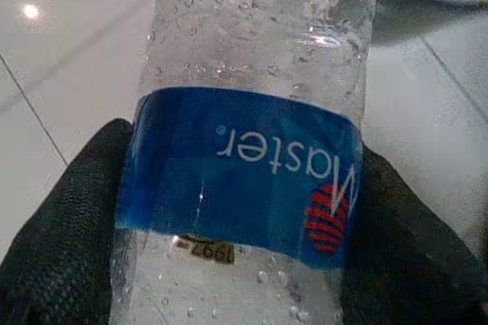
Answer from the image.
how long is the thing, the blue label
Report lengths in metres. A rough figure will do. Digits only. 0.04
Before the grasp: does the blue label fit within a 0.037 m grip aperture? Answer yes or no. yes
